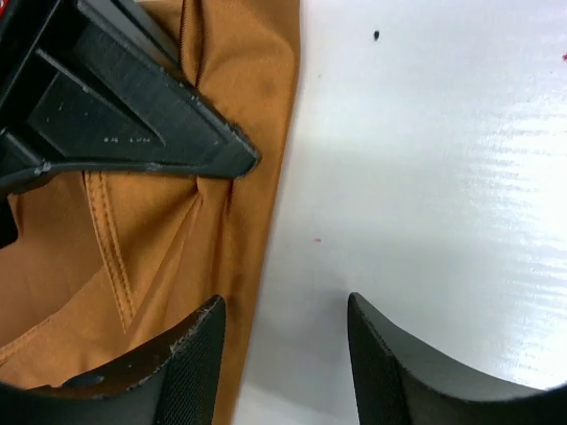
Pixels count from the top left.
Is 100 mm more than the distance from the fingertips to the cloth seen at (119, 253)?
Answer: Yes.
